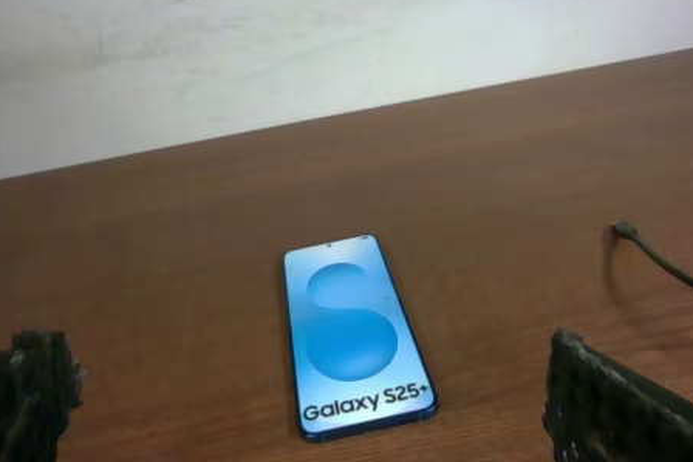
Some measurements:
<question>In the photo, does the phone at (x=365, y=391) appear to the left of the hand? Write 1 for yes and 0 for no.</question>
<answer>0</answer>
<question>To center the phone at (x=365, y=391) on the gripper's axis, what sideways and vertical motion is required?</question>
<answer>right 2.6 cm, down 15.0 cm</answer>
